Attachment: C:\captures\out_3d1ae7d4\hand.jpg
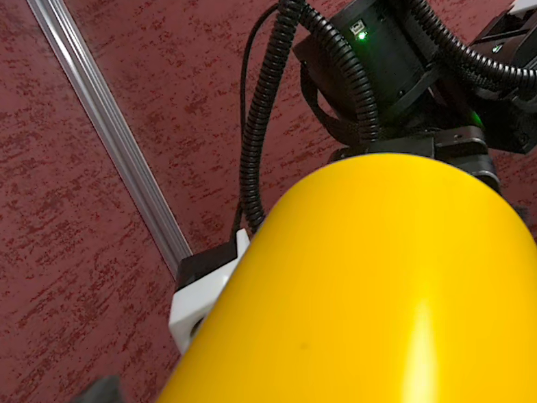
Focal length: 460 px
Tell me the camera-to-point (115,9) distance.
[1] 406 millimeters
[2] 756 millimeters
2
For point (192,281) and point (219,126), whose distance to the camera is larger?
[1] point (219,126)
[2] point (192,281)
1
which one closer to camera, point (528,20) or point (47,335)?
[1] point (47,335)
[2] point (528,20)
2
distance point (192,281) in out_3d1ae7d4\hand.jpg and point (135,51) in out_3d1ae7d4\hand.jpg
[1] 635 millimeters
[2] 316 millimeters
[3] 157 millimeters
1
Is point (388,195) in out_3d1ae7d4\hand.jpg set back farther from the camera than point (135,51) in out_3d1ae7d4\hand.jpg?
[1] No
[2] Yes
1
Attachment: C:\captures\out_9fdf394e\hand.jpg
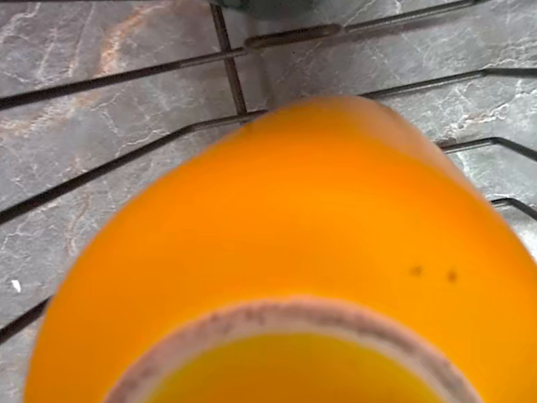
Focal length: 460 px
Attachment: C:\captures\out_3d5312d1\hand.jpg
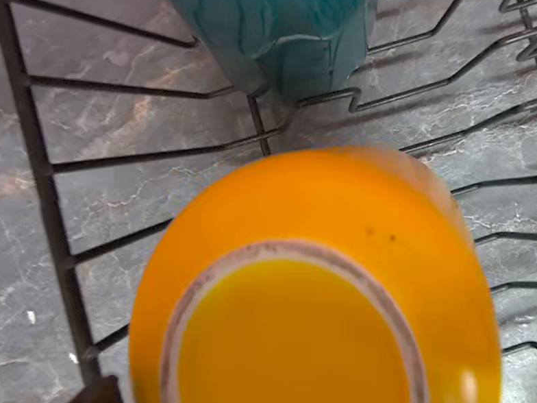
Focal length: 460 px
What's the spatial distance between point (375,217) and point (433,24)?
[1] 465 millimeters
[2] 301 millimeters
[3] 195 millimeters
3
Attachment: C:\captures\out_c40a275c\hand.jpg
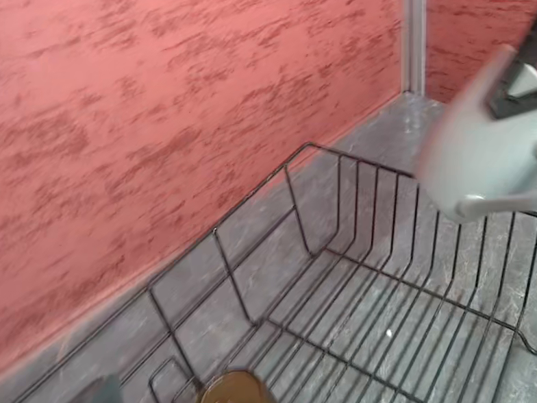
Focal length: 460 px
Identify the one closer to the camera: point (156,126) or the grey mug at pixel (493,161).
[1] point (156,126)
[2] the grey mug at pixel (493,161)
2
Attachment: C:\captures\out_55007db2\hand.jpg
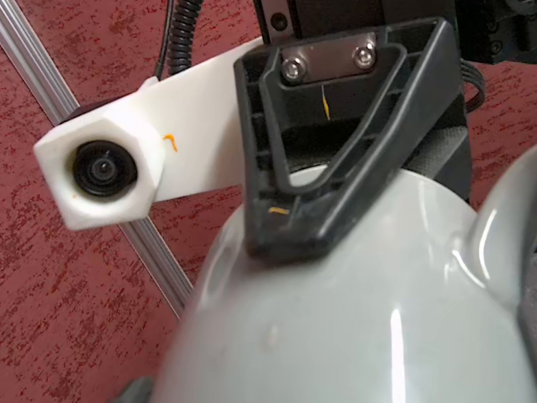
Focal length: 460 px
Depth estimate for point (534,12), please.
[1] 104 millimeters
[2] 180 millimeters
2
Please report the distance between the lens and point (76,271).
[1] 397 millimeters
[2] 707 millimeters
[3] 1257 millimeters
2
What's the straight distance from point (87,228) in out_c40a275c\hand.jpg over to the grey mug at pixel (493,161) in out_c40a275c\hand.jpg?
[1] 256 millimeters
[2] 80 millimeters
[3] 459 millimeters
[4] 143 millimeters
3
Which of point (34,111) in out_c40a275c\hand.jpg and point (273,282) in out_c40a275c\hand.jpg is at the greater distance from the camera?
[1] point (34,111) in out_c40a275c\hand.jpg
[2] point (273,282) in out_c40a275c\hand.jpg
2
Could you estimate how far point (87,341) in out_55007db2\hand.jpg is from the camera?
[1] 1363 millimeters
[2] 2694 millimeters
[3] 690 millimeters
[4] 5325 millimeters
3
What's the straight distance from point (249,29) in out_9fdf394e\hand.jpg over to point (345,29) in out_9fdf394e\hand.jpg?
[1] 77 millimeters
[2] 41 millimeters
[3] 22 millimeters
2
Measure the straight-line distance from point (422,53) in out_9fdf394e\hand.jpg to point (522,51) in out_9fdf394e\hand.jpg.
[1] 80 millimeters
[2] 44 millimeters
2
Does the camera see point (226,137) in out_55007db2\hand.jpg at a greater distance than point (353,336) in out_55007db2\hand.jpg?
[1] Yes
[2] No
1
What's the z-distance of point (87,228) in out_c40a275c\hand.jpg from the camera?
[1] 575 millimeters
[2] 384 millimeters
1
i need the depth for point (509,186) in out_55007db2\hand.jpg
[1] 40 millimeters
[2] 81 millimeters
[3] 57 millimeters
2
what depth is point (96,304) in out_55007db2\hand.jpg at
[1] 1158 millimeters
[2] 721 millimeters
2
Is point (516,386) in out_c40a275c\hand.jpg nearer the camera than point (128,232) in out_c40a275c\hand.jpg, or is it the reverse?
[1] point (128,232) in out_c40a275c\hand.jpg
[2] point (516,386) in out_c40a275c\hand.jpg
2
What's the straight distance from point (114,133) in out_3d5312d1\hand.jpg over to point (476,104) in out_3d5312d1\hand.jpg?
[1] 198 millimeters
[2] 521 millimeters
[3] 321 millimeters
1
